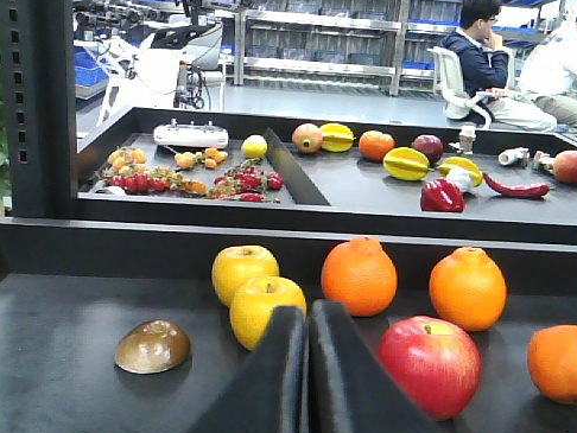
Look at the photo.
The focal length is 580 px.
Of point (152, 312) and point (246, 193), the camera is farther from point (246, 193).
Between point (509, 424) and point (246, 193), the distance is 23.3 inches.
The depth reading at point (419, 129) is 61.2 inches.
